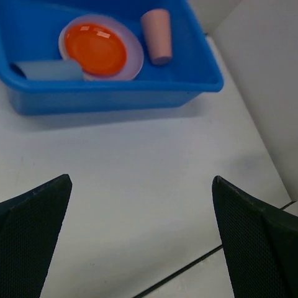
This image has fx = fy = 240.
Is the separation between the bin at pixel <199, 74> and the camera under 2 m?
yes
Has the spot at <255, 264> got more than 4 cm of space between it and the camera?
yes
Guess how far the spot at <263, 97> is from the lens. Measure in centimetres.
88 cm
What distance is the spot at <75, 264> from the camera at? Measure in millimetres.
422 mm
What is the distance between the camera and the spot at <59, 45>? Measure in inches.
22 in
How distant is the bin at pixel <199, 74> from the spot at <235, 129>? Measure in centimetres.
26 cm
